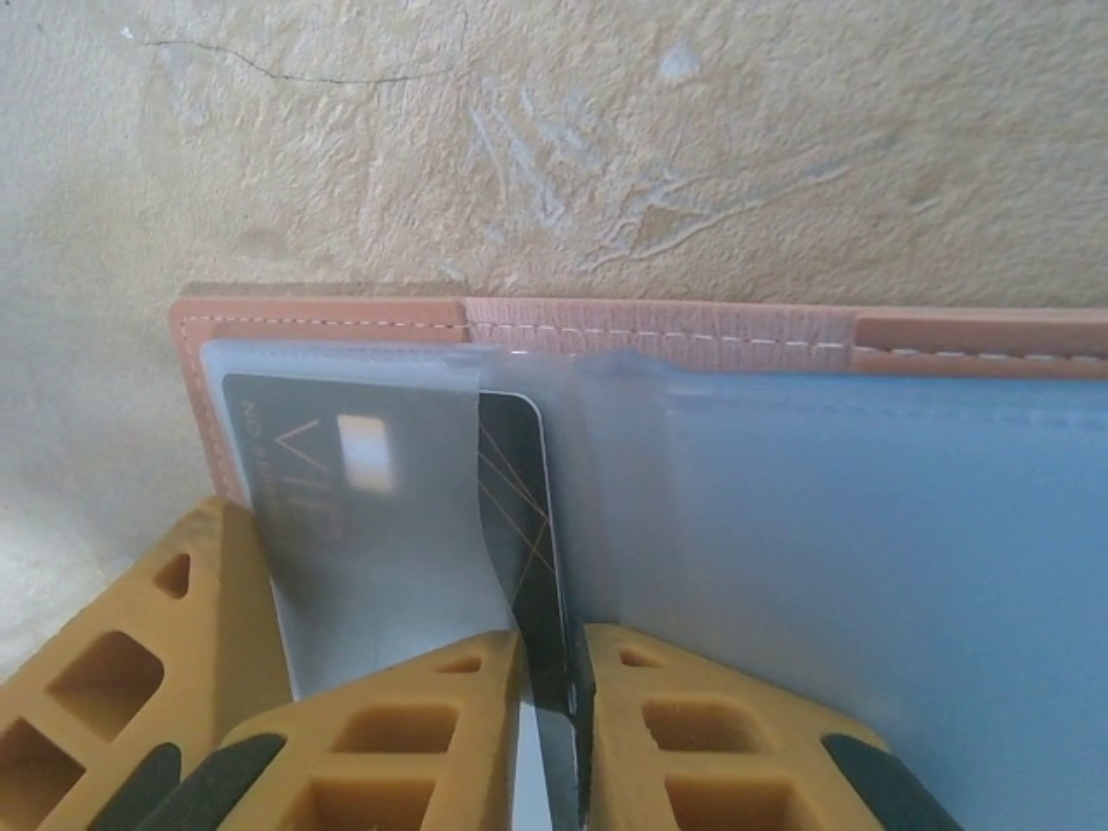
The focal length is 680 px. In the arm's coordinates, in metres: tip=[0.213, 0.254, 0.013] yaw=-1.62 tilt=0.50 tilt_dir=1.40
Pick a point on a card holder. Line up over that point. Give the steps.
Card holder: at (658, 326)
Where the gripper would land: (555, 657)
Error right in the image ≈ 0.011 m
Error up in the image ≈ 0.048 m
Image right, in the arm's axes = (cos(yaw), sin(yaw)) = (cos(-1.62), sin(-1.62)) = (-0.049, -0.999)
Image up, in the arm's axes = (-sin(yaw), cos(yaw)) = (0.999, -0.049)
Move = error right × image right + error up × image up = 0.011 × (-0.049, -0.999) + 0.048 × (0.999, -0.049) = (0.047, -0.013) m
Goal = tip + move = (0.213, 0.254) + (0.047, -0.013) = (0.260, 0.241) m
Distance to move = √(0.047² + (-0.013)²) = 0.049 m
Lined up before the move (within 0.02 m)? 0.049 ≥ 0.02, so no
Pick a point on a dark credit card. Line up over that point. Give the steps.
Dark credit card: at (520, 502)
Where the gripper would land: (555, 657)
Error right in the image ≈ -0.004 m
Error up in the image ≈ 0.024 m
Image right, in the arm's axes = (cos(yaw), sin(yaw)) = (cos(-1.62), sin(-1.62)) = (-0.049, -0.999)
Image up, in the arm's axes = (-sin(yaw), cos(yaw)) = (0.999, -0.049)
Move = error right × image right + error up × image up = -0.004 × (-0.049, -0.999) + 0.024 × (0.999, -0.049) = (0.024, 0.003) m
Goal = tip + move = (0.213, 0.254) + (0.024, 0.003) = (0.237, 0.257) m
Distance to move = √(0.024² + 0.003²) = 0.024 m
Lined up before the move (within 0.02 m)? 0.024 ≥ 0.02, so no
